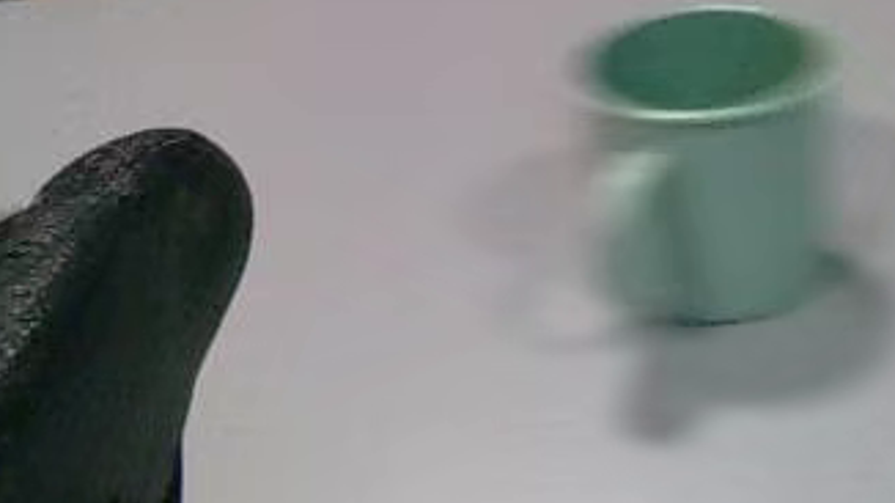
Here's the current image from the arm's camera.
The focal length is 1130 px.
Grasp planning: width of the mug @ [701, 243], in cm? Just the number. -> 7.3
